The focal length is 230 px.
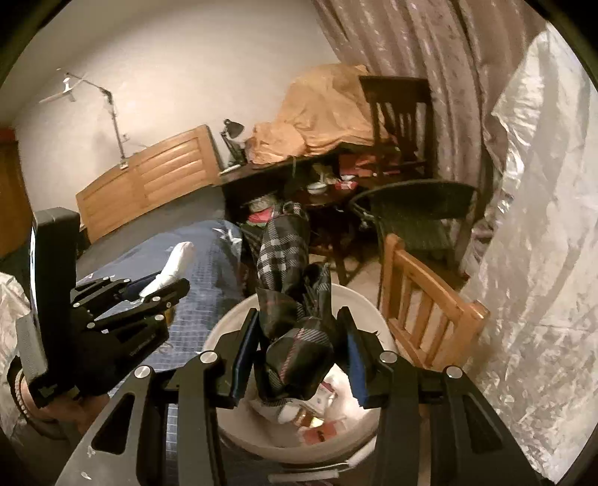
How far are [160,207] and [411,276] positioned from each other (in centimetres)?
191.9

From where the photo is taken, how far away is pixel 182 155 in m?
1.638

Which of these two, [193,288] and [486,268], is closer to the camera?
[486,268]

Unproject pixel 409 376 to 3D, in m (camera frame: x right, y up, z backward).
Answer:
(0.038, -0.042, -0.064)

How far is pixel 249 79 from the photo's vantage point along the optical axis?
154.3 cm

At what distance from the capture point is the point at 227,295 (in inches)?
19.86

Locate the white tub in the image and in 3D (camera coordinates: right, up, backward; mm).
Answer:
(232, 322), at (-102, -103, -332)

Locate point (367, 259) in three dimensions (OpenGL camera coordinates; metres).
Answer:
(0.408, -0.024, -1.321)

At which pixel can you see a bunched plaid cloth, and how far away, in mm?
(292, 299), 111 mm

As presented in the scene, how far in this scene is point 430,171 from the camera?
3.467 ft

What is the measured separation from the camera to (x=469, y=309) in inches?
9.18

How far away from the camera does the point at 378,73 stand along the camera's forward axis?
111.0cm

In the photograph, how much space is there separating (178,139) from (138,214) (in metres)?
0.756

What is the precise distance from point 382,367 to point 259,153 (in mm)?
1636

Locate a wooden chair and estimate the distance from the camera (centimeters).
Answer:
(426,307), 35.1 centimeters

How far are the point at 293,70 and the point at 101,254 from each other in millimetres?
2155

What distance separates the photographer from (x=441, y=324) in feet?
1.004

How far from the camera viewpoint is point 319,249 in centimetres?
129.2

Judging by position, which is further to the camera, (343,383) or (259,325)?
(343,383)

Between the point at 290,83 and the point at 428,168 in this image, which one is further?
the point at 290,83
